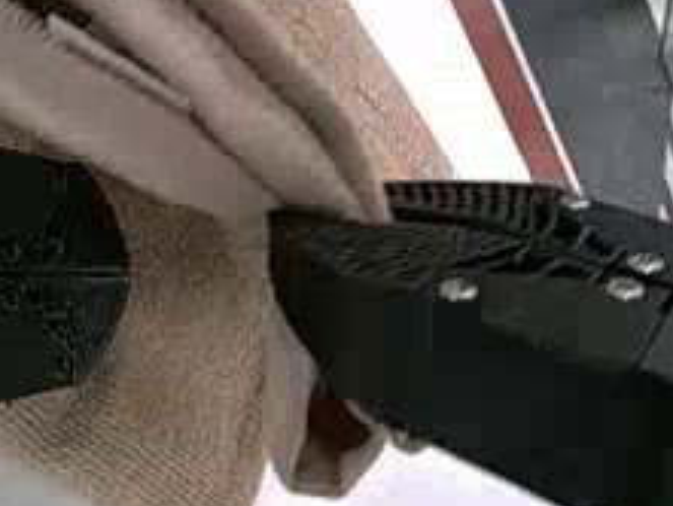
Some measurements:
Operator: How far off is the point at (647, 120) from whoever took this picture in cm? Leave out the unit.
Robot: 495
Operator: How far off is the point at (586, 38) from whoever took this picture in cm? Leave out the unit.
Robot: 404
Operator: How far off is the point at (436, 470) from whoever took this picture in cm? Leave out the unit.
Robot: 36
